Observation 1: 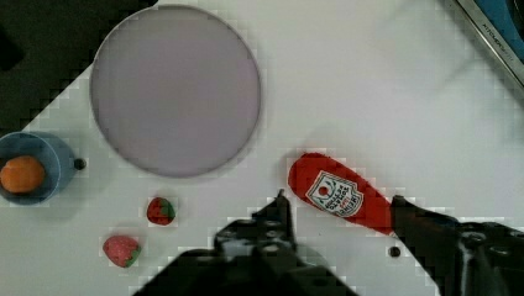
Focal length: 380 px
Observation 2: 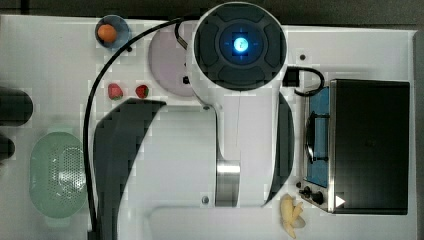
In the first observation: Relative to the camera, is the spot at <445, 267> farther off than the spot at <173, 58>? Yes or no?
No.

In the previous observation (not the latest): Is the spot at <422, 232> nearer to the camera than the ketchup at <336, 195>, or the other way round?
The spot at <422, 232>.

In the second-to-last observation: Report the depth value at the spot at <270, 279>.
Approximately 9.4 centimetres.

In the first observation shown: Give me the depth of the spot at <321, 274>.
Approximately 8.9 centimetres.

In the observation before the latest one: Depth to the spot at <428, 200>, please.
Approximately 58.1 centimetres.

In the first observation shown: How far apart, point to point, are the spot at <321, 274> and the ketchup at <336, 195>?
Approximately 48.3 centimetres.

